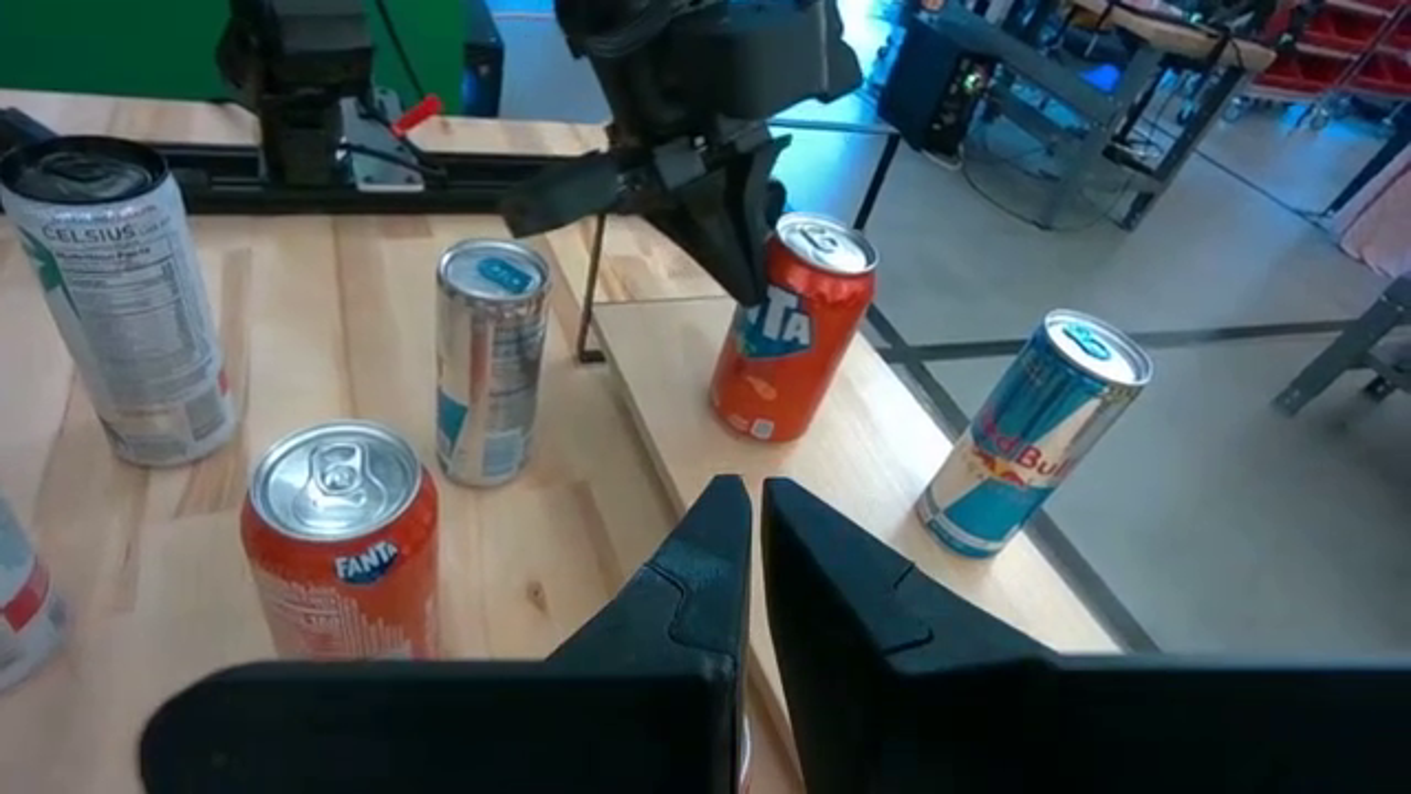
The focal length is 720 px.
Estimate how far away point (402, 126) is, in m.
0.597
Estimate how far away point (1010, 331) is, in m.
2.442
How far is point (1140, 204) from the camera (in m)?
3.379
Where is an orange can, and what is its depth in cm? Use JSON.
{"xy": [340, 503], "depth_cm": 24.3}
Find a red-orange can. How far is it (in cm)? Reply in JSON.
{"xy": [790, 334], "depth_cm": 36.8}
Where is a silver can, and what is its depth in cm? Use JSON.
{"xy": [492, 274], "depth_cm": 33.6}
